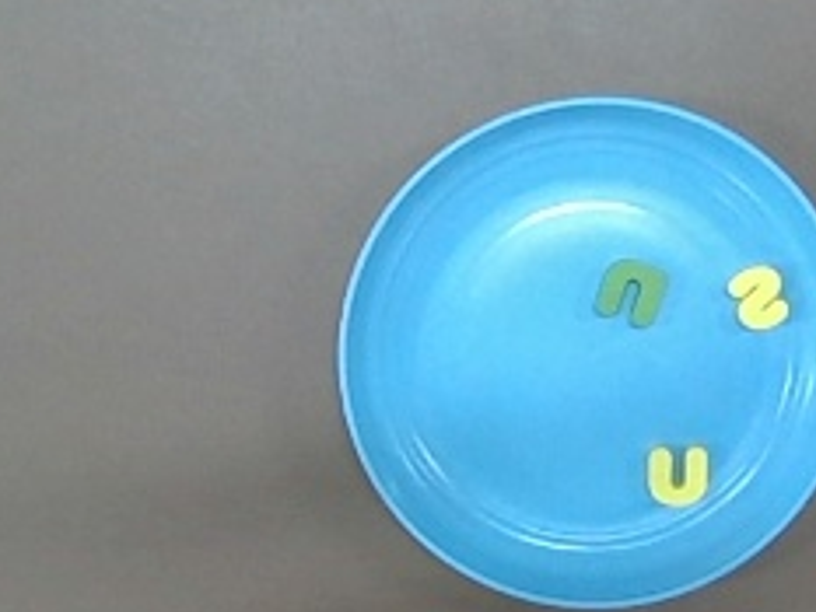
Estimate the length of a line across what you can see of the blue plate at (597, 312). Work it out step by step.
Physical size: about 19.7 cm
Edges: (598, 99), (598, 606)
Size in pixels = 606 - 99 = 507 px
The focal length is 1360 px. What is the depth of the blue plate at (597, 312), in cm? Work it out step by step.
Depth = focal length * physical size / size in pixels = 1360 * 19.7 / 507 = 52.8 cm
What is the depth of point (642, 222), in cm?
52.7
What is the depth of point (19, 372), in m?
0.54
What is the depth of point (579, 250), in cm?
52.9
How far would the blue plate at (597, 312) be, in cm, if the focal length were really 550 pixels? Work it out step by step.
Depth = focal length * physical size / size in pixels = 550 * 19.7 / 507 = 21.4 cm
